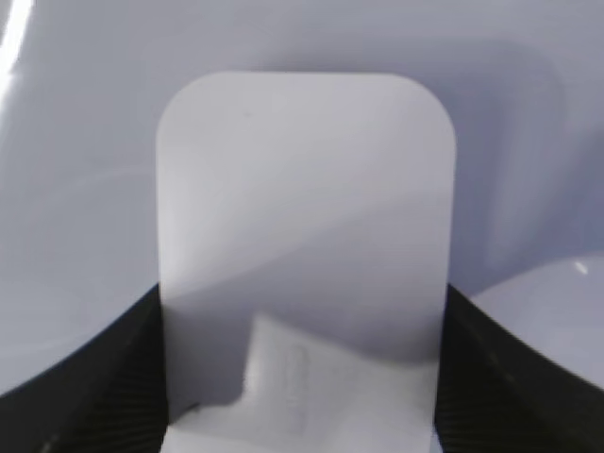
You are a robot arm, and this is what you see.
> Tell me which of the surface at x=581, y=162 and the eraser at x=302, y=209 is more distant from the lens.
The surface at x=581, y=162
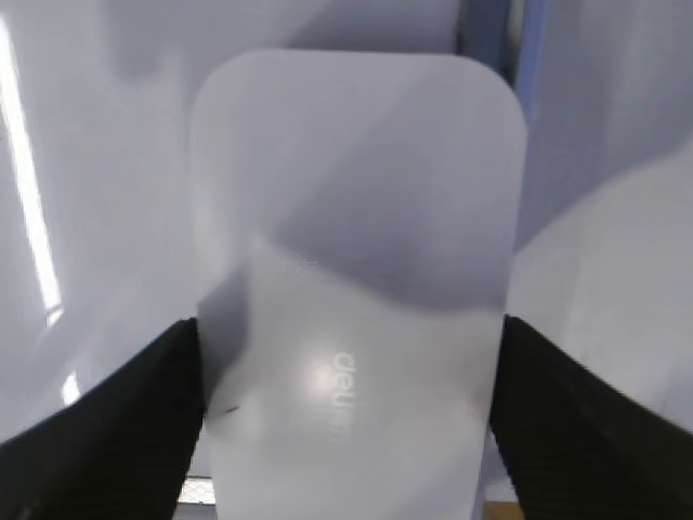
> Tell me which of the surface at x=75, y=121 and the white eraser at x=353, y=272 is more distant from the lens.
The surface at x=75, y=121
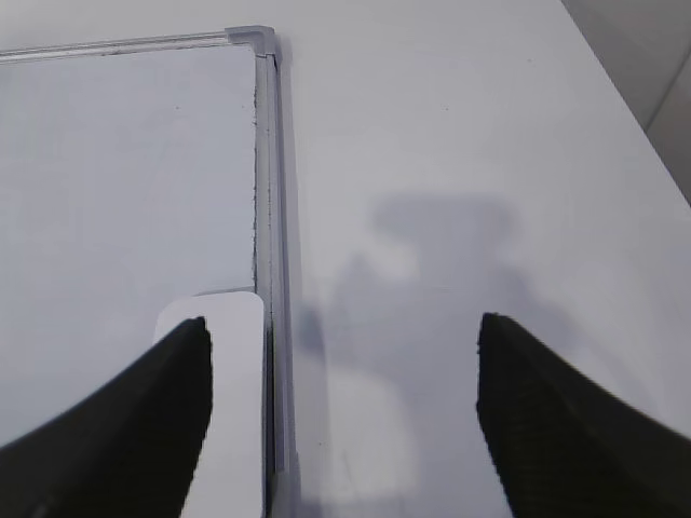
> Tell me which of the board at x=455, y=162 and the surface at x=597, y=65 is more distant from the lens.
The surface at x=597, y=65
